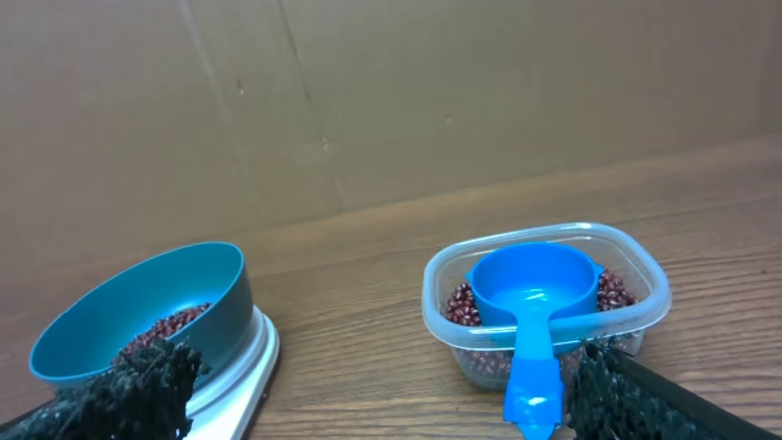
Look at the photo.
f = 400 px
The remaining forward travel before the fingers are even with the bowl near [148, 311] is 24.7 centimeters.
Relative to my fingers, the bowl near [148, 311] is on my left.
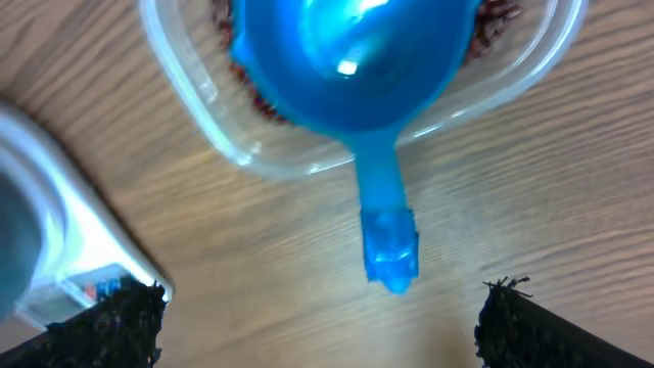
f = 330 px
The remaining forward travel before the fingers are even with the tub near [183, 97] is 15.1 centimeters.
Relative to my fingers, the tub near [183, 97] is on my left.
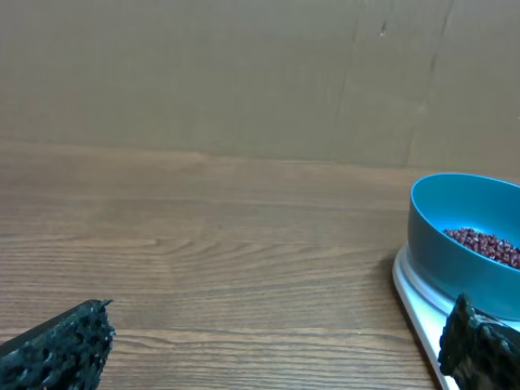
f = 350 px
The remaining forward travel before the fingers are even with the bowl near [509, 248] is 21.9 centimeters.
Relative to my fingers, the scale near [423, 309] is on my right.
